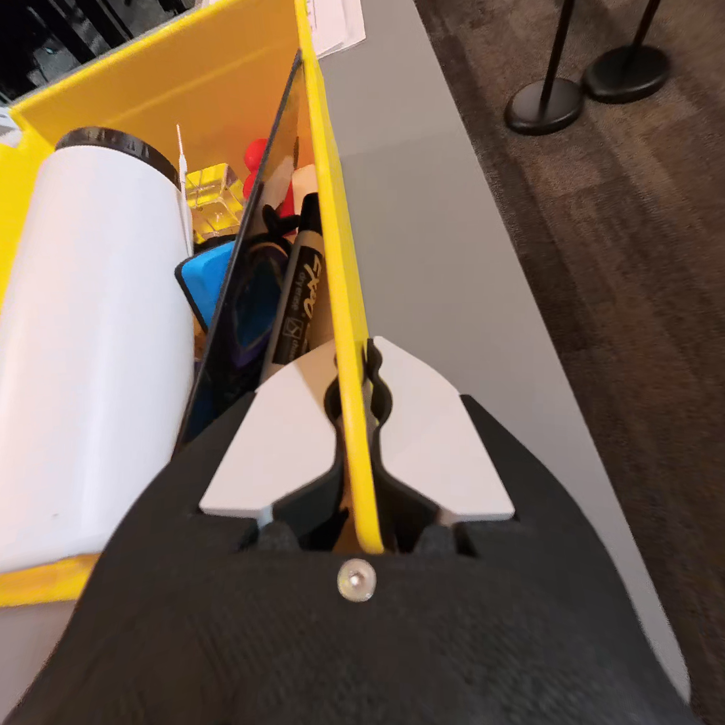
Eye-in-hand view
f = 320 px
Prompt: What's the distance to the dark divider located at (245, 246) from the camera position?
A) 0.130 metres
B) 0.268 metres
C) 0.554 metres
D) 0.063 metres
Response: A) 0.130 metres

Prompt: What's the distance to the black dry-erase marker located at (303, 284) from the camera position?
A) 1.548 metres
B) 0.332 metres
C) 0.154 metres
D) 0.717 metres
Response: C) 0.154 metres

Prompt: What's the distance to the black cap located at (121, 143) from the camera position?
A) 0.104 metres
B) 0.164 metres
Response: B) 0.164 metres

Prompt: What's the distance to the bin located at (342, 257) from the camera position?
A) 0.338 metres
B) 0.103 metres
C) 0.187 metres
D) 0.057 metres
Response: B) 0.103 metres

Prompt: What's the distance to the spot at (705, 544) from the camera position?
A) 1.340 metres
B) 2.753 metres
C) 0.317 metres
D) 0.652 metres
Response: D) 0.652 metres

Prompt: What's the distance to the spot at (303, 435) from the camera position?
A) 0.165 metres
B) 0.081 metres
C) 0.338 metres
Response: B) 0.081 metres

